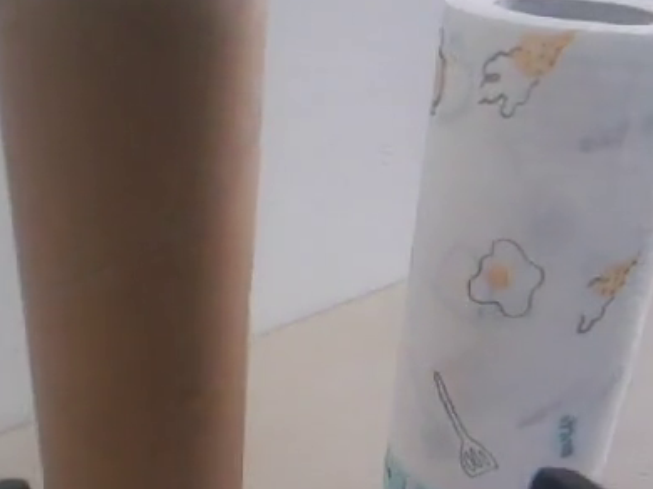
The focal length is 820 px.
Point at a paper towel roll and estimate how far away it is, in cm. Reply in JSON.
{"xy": [565, 109], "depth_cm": 22.5}
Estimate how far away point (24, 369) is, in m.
0.449
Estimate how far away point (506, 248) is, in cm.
24.8
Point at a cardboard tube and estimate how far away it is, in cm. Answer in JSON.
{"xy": [129, 86], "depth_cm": 13.6}
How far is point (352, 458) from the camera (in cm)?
44.5
